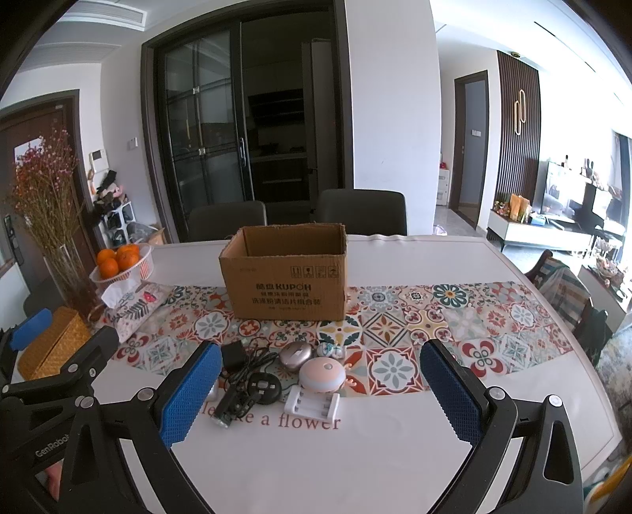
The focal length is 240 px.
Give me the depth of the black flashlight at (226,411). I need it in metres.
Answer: Depth: 0.291 m.
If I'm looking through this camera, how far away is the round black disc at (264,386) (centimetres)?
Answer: About 33.3 cm.
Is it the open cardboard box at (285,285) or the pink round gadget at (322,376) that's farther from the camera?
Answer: Farther: the open cardboard box
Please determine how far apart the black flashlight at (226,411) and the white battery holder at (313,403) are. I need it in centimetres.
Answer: About 13.0 cm apart.
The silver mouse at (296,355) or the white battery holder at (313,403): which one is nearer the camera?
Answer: The white battery holder is the nearer one.
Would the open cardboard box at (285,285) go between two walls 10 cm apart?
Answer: nope
